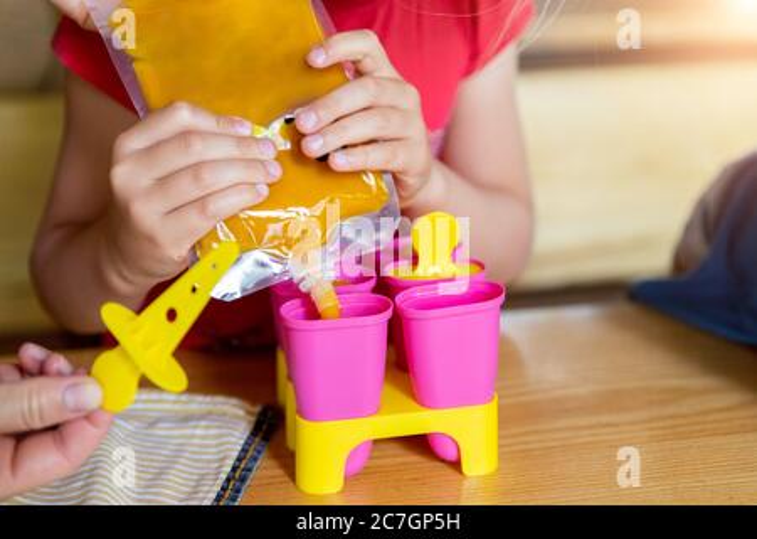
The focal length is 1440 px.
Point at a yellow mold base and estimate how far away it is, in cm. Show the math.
Pixel: (386, 423)
Edge pixels: (286, 435), (497, 426)
Apparent size = sqrt((497 - 286)^2 + (435 - 426)^2) = 211 px
Real size: about 11.6 cm
Depth = focal length * real size / apparent size = 1440 * 11.6 / 211 = 79.2 cm
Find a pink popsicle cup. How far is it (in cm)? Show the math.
Pixel: (451, 346)
Edge pixels: (448, 458), (453, 282)
Apparent size = sqrt((453 - 448)^2 + (458 - 282)^2) = 176 px
Real size: about 9.6 cm
Depth = focal length * real size / apparent size = 1440 * 9.6 / 176 = 78.5 cm
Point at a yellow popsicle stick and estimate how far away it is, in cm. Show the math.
Pixel: (157, 332)
Edge pixels: (103, 406), (231, 243)
Apparent size = sqrt((231 - 103)^2 + (406 - 243)^2) = 207 px
Real size: about 10.1 cm
Depth = focal length * real size / apparent size = 1440 * 10.1 / 207 = 70.3 cm
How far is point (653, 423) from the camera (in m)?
0.868
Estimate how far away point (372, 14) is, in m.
0.988
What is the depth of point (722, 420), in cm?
86.9
